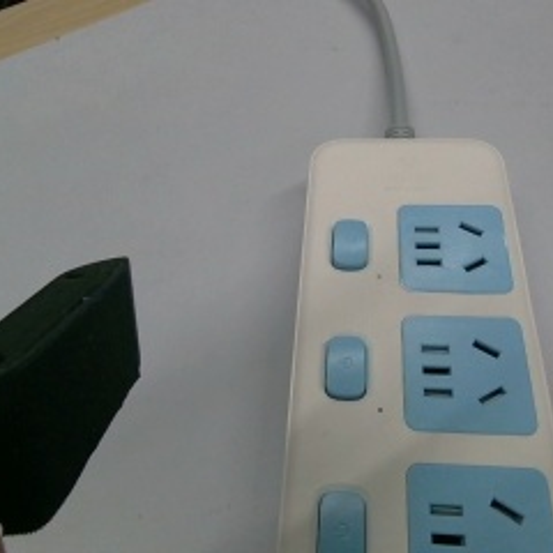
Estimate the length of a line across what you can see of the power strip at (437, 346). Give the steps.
Actual size: about 6.9 cm
Endpoints: (296, 346), (538, 346)
Apparent size = 538 - 296 = 242 px
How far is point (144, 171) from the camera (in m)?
0.228
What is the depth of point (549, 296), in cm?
18.1
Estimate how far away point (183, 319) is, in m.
0.187
